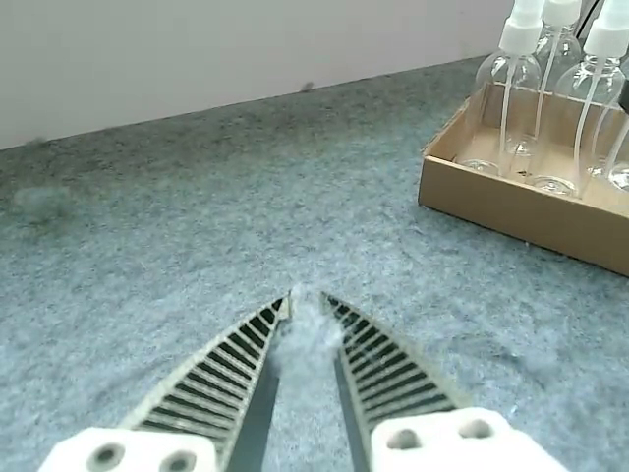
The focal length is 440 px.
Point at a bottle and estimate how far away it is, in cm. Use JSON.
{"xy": [509, 74], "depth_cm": 29.2}
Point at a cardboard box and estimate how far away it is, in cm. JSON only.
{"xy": [586, 228], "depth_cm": 26.8}
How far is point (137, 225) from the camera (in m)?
0.32
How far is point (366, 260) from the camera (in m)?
0.29
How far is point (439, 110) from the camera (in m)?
0.44
